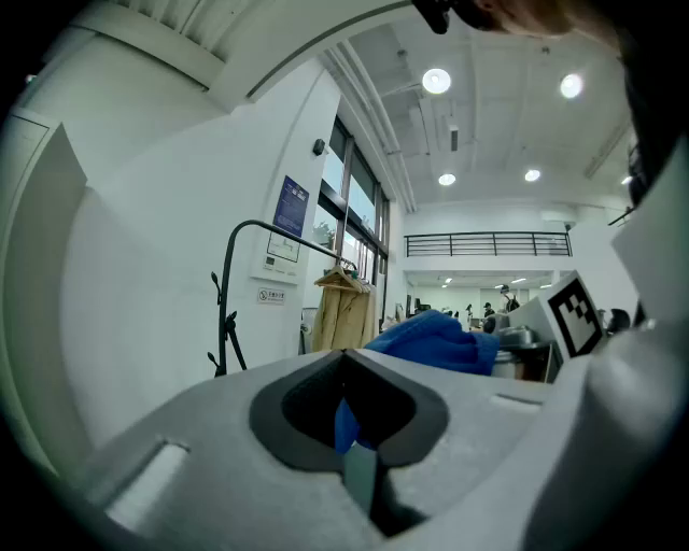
- Report the depth value at point (417, 208).
a. 5.57 meters
b. 9.65 meters
c. 16.70 meters
- a
- Report the depth value at point (230, 214).
a. 0.84 meters
b. 3.03 meters
c. 0.45 meters
d. 1.60 meters
- a
- Report the depth value at point (331, 245).
a. 6.79 meters
b. 1.46 meters
c. 2.44 meters
d. 4.07 meters
- c
- Report the depth value at point (403, 267).
a. 5.17 meters
b. 2.95 meters
c. 9.06 meters
d. 15.90 meters
- a
- Report the depth value at point (467, 174).
a. 8.34 meters
b. 3.89 meters
- b
- Report the depth value at point (419, 270).
a. 5.00 meters
b. 0.51 meters
c. 1.09 meters
d. 2.33 meters
- a
- From point (467, 174), how far is point (419, 270)?
a. 6.16 meters
b. 3.50 meters
- b
- Tell me the distance from the camera to point (237, 192).
a. 1.76 meters
b. 0.86 meters
- b
